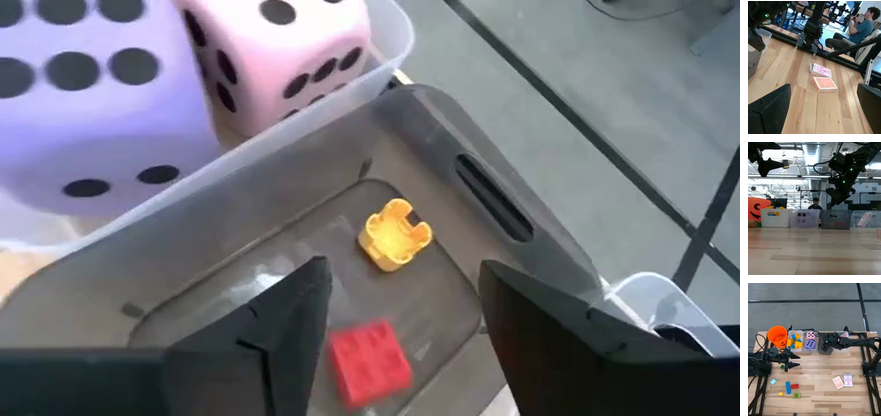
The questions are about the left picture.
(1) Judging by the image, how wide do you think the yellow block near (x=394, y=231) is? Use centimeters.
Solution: 3.1
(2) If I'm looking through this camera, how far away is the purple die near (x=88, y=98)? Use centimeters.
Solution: 12.9
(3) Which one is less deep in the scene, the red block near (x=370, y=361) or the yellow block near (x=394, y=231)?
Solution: red block
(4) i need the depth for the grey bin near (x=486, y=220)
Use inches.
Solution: 8.4
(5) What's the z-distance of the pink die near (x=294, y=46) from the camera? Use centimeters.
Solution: 16.9
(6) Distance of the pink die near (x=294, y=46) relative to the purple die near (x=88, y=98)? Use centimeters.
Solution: 8.3
